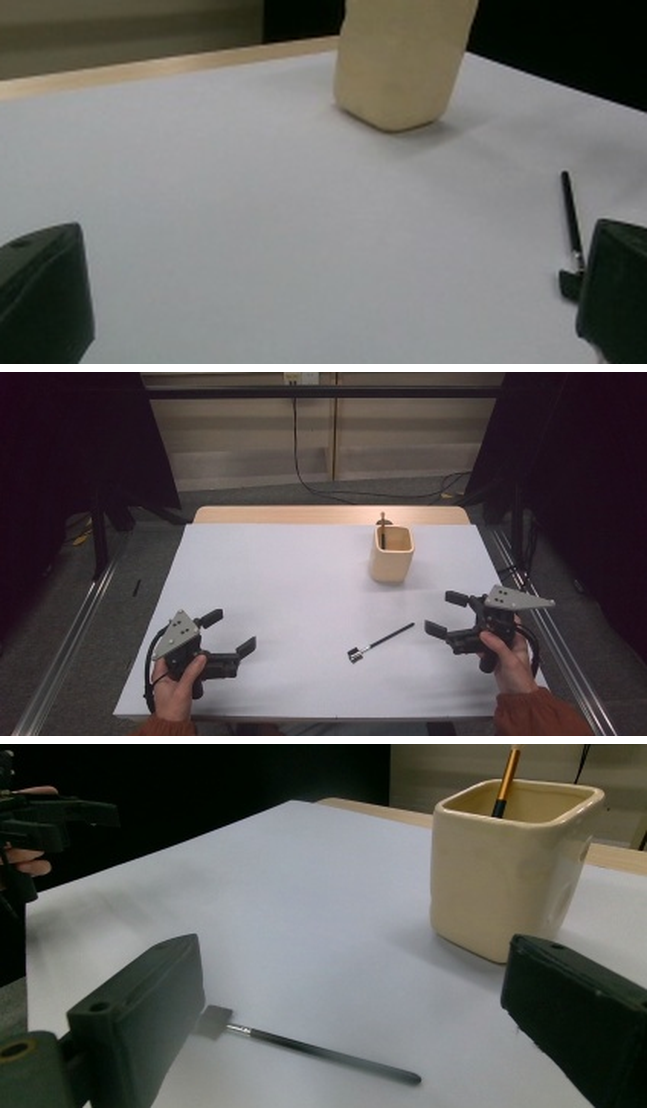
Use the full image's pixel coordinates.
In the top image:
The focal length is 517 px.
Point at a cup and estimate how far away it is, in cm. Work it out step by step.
Pixel: (403, 48)
Opposite edges: (338, 37), (458, 67)
Span in pixels = √((458 - 338)² + (67 - 37)²) = 124 px
True span ≈ 10.0 cm
Distance = focal length · true span / span in pixels = 517 · 10.0 / 124 = 41.7 cm
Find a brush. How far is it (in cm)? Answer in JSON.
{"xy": [569, 227], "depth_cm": 33.0}
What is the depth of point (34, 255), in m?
0.07
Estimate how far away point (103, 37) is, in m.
1.51
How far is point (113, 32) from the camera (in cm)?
152.4
